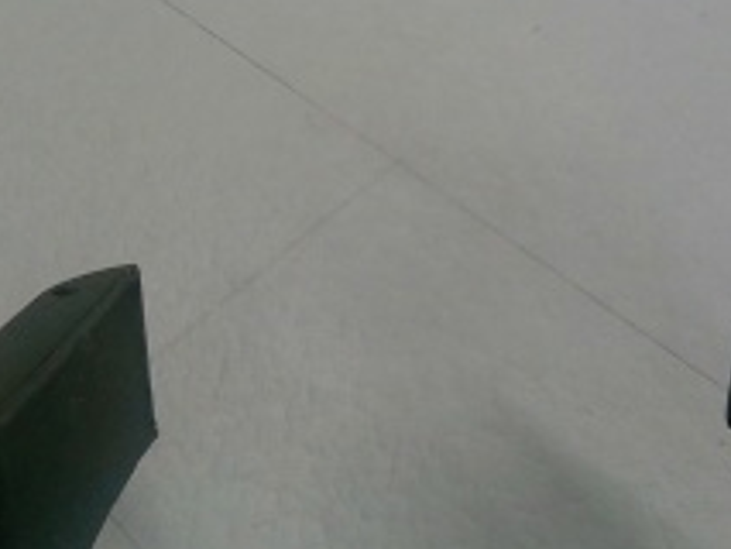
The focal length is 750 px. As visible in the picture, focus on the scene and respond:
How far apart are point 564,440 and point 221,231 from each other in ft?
0.272

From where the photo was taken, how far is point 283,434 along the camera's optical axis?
5.40 inches

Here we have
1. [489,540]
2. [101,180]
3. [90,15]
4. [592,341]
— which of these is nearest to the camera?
[489,540]

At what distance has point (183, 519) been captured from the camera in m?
0.129

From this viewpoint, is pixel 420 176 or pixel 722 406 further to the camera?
pixel 420 176

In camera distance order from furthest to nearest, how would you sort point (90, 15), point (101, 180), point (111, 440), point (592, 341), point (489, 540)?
point (90, 15)
point (101, 180)
point (592, 341)
point (489, 540)
point (111, 440)

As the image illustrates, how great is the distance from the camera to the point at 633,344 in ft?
0.484

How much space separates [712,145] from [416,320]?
8.8 centimetres

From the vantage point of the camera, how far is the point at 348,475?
0.436ft

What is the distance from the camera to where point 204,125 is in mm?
180

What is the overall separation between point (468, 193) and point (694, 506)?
78mm

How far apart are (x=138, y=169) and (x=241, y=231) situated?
0.102 feet

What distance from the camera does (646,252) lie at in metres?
0.160

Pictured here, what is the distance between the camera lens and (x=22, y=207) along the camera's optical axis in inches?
6.56

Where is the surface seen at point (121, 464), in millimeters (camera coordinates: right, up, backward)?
(-29, -23, -91)

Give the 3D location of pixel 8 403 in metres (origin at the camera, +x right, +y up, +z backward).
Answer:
(-0.032, -0.012, -0.067)

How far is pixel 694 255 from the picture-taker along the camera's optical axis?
0.523ft

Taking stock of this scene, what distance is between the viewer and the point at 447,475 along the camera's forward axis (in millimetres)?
133

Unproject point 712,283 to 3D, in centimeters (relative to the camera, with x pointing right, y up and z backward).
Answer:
(7.3, -0.2, -15.6)

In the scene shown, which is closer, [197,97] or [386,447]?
[386,447]

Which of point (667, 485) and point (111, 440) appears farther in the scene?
point (667, 485)

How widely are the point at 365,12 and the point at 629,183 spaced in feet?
0.285
